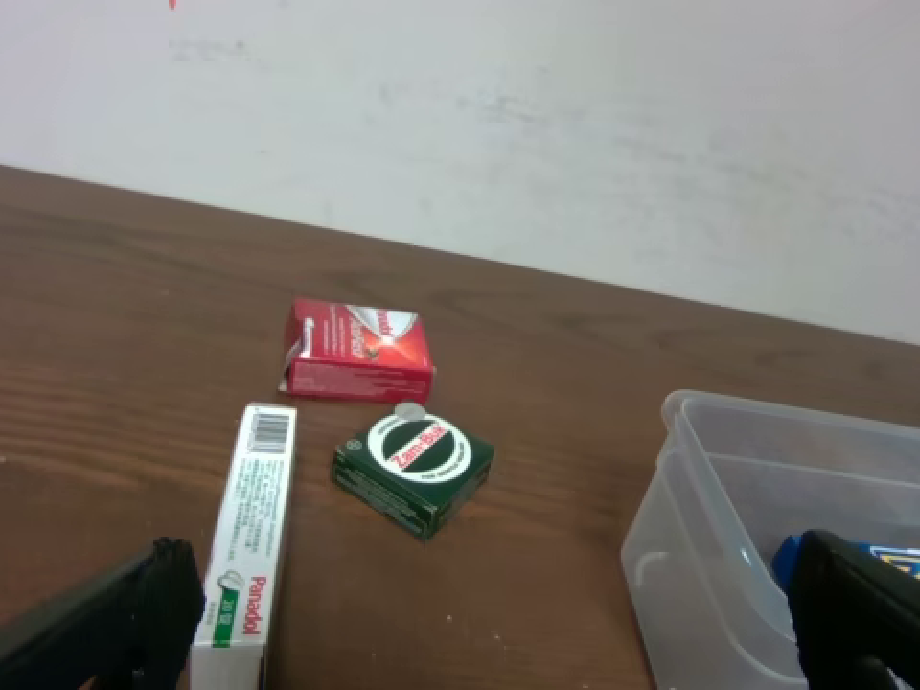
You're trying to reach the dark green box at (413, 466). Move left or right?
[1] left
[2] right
1
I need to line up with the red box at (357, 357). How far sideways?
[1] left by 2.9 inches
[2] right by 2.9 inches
1
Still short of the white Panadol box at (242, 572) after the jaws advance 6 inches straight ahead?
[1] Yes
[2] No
2
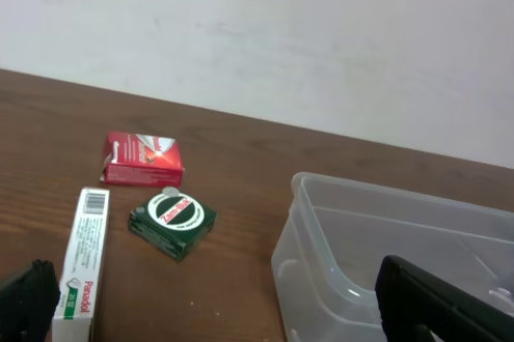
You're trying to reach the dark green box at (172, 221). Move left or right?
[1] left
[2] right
1
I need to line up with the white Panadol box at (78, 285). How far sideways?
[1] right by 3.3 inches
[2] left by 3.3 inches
2
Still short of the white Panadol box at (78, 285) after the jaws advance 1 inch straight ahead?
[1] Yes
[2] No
1
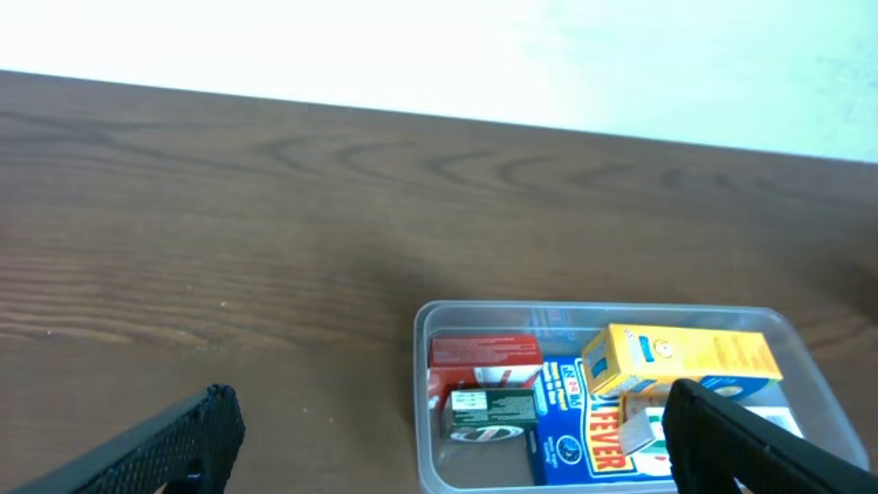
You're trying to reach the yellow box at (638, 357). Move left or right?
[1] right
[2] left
1
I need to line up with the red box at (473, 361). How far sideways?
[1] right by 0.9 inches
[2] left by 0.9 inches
1
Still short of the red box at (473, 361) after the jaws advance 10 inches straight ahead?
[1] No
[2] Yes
1
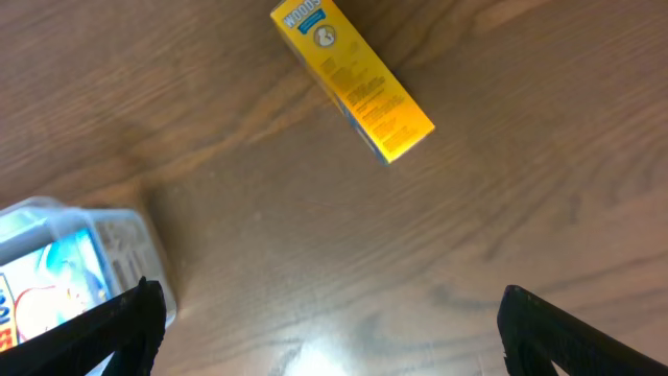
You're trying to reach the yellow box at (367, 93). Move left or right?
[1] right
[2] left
1
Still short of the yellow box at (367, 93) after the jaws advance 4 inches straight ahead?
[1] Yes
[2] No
1
